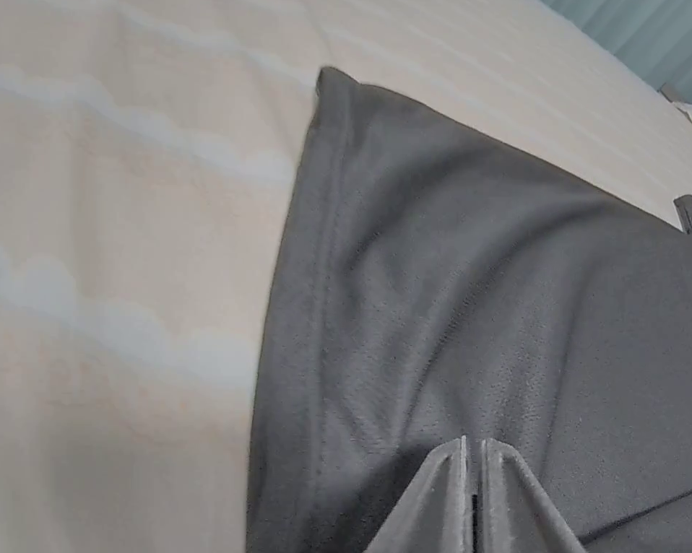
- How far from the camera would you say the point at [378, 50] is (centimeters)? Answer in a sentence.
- From the lens, the point at [378, 50] is about 25.0 centimeters away.
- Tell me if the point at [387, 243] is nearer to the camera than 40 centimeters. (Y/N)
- Y
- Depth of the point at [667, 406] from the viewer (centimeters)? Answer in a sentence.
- The camera is separated from the point at [667, 406] by 14.8 centimeters.
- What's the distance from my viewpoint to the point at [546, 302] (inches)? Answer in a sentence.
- Seen from the camera, the point at [546, 302] lies at a depth of 6.2 inches.
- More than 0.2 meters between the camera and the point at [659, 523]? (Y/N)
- N
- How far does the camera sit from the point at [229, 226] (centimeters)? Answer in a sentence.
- The point at [229, 226] is at a depth of 13.6 centimeters.
